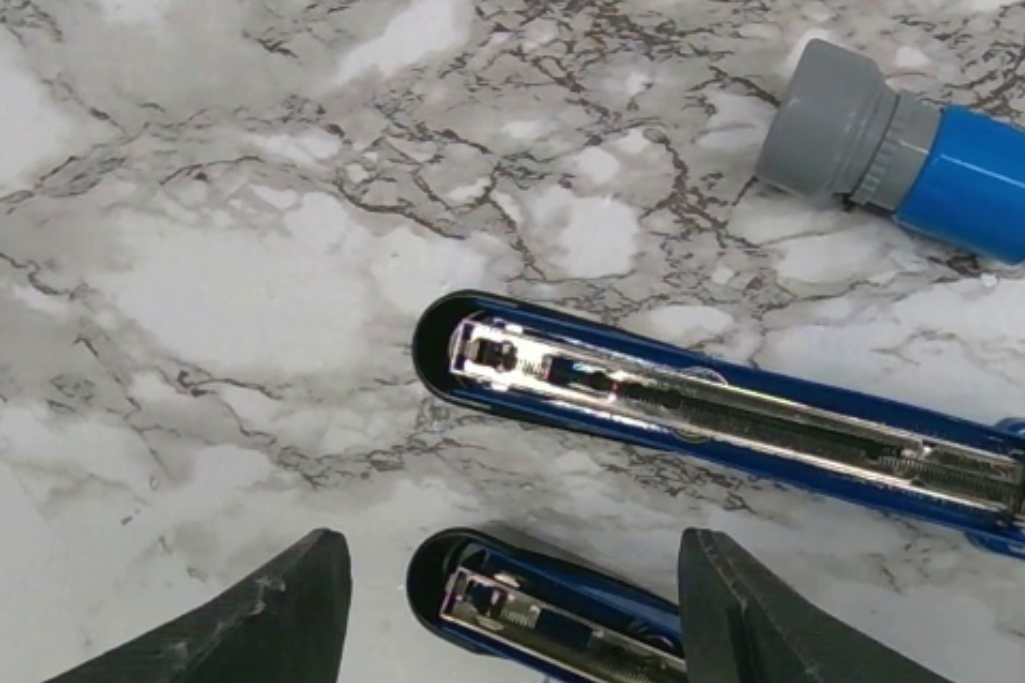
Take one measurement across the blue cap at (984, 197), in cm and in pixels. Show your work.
Physical size ≈ 2.7 cm
Endpoints: (964, 248), (1013, 127)
Apparent size = sqrt((1013 - 964)^2 + (248 - 127)^2) = 131 px
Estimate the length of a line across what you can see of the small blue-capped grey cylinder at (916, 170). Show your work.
Physical size ≈ 2.5 cm
Endpoints: (895, 220), (943, 108)
Apparent size = sqrt((943 - 895)^2 + (220 - 108)^2) = 122 px
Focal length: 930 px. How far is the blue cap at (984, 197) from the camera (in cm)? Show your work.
Distance = focal length * physical size / apparent size = 930 * 2.7 / 131 = 19.2 cm
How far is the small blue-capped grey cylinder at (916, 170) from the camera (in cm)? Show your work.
Distance = focal length * physical size / apparent size = 930 * 2.5 / 122 = 19.1 cm
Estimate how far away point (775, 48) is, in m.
0.228
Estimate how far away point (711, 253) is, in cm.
23.3
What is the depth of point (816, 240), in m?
0.228
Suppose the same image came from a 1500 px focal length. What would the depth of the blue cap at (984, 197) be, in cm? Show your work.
Distance = focal length * physical size / apparent size = 1500 * 2.7 / 131 = 30.9 cm
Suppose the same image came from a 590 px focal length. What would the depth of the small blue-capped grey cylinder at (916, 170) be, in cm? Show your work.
Distance = focal length * physical size / apparent size = 590 * 2.5 / 122 = 12.1 cm
